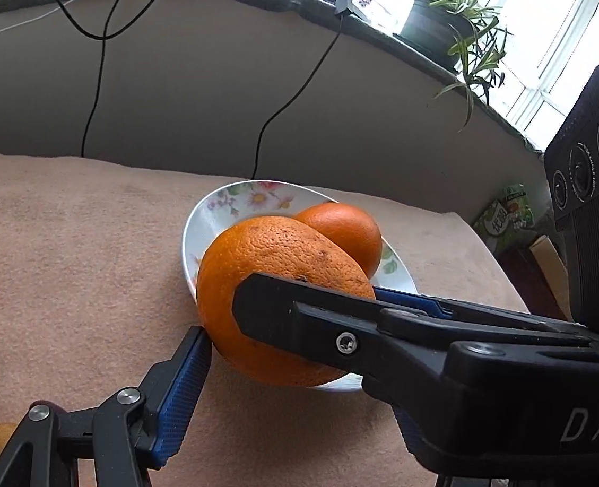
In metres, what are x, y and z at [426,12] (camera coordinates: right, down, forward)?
(0.227, -0.409, 0.438)

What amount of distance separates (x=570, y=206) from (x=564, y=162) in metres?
0.020

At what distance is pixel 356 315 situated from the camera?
77mm

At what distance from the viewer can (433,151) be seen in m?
0.573

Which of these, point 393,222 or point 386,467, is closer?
point 386,467

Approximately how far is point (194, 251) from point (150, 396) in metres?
0.121

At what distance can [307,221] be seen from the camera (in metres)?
0.207

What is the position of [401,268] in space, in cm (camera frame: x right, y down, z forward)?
(8.5, 2.0, 26.1)

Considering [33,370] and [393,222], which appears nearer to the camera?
[33,370]

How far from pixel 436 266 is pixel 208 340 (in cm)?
30.8

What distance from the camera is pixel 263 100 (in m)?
0.392

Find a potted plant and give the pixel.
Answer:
[454,22]

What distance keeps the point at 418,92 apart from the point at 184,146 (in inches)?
14.52

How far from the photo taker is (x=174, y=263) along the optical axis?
8.10 inches

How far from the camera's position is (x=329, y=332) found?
2.85 inches

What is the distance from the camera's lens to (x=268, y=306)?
3.38 inches

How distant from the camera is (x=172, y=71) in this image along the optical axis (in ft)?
1.053

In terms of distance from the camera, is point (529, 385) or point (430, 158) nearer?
point (529, 385)
